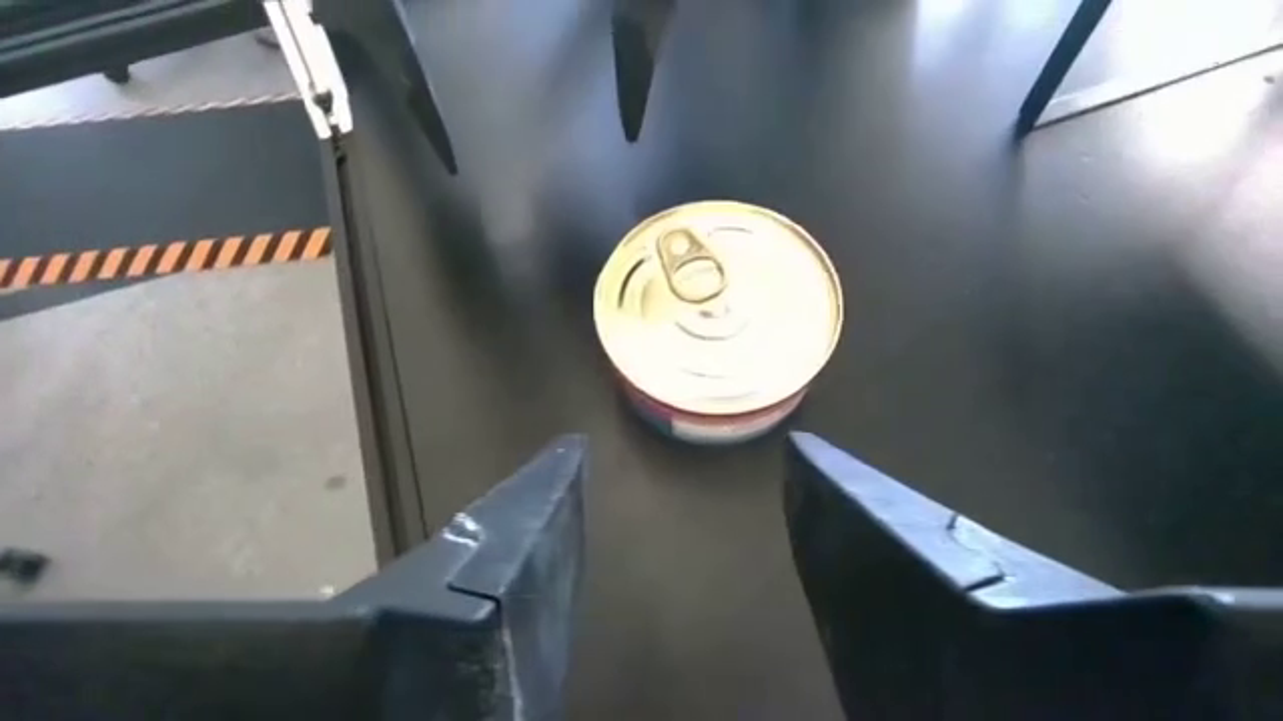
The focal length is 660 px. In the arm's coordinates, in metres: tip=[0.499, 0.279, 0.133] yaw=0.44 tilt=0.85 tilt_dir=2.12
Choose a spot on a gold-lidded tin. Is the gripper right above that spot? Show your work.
Gold-lidded tin: pixel (718, 291)
Going straight down, the gripper lands at: (720, 592)
Offset right in the picture ≈ 0.005 m
Offset up in the picture ≈ 0.096 m
Picture right, in the arm's axes = (cos(yaw), sin(yaw)) = (cos(0.44), sin(0.44)) = (0.905, 0.426)
Picture up, in the arm's axes = (-sin(yaw), cos(yaw)) = (-0.426, 0.905)
Move = offset right × picture right + offset up × picture up = 0.005 × (0.905, 0.426) + 0.096 × (-0.426, 0.905) = (-0.036, 0.089) m
New position = tip + move = (0.499, 0.279) + (-0.036, 0.089) = (0.463, 0.368) m
Length of the move = √((-0.036)² + 0.089²) = 0.096 m
Lined up (within 0.02 m)? 0.096 ≥ 0.02, so no
